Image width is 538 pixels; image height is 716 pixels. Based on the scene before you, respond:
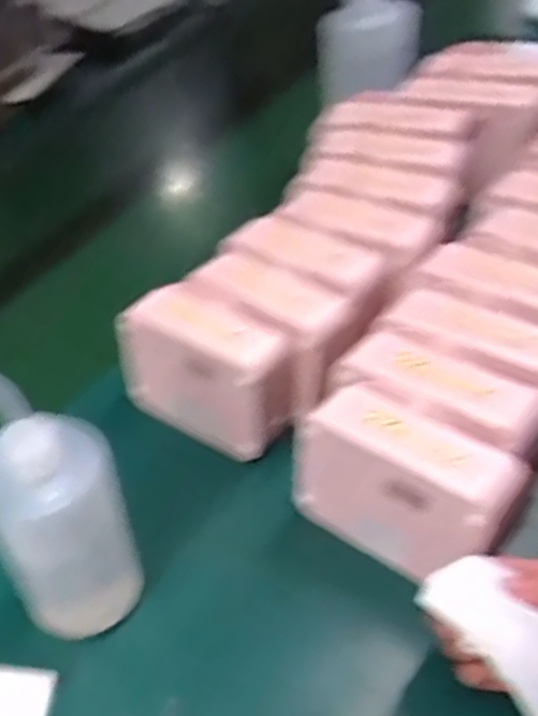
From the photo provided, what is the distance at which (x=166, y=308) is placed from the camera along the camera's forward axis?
0.567 meters

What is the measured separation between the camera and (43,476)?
0.385 m

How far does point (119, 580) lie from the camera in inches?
18.35

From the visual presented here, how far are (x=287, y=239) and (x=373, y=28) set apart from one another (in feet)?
0.951

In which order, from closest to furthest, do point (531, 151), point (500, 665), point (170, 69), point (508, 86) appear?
point (500, 665), point (531, 151), point (508, 86), point (170, 69)

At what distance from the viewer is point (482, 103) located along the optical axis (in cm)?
75.7

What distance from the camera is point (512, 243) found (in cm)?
60.4

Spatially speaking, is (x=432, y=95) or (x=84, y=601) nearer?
(x=84, y=601)

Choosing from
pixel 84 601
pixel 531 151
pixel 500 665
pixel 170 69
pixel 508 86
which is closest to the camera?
pixel 500 665

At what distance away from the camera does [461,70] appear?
792 millimetres

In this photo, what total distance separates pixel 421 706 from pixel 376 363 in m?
0.214

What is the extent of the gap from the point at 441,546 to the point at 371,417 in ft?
0.295

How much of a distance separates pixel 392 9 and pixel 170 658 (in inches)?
24.64

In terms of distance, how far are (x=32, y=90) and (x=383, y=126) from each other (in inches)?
21.53

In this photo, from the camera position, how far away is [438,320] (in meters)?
0.546

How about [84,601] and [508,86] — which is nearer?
[84,601]

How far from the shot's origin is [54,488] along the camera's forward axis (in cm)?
39.1

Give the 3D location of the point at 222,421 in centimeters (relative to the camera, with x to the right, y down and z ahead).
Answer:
(-3.6, 5.0, 56.4)

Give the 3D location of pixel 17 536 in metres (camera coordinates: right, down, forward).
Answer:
(-0.146, 0.104, 0.410)

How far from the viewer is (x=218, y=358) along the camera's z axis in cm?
53.3

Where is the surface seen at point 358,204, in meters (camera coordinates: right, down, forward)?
(0.063, -0.114, 0.652)

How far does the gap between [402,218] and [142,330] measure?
0.723ft
